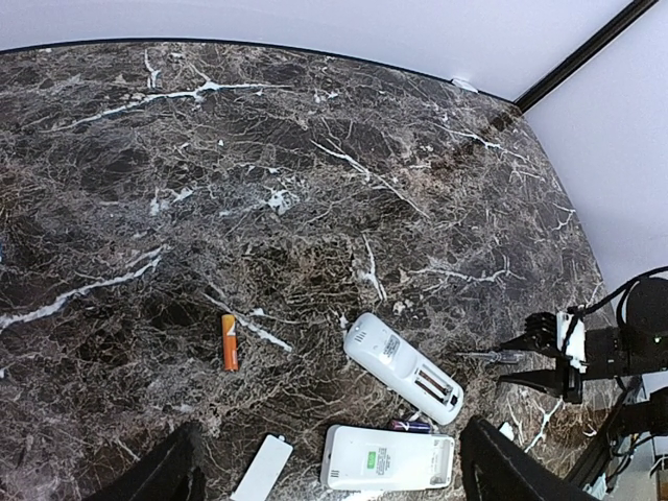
From the camera's view, does putting your hand on the left side of the bluish-purple cylindrical battery at <413, 427> and pushing move the bluish-purple cylindrical battery at <413, 427> toward the orange cylindrical battery at <231, 360>?
no
Would the orange cylindrical battery at <231, 360> survive a crop that discards the right half of the image?
yes
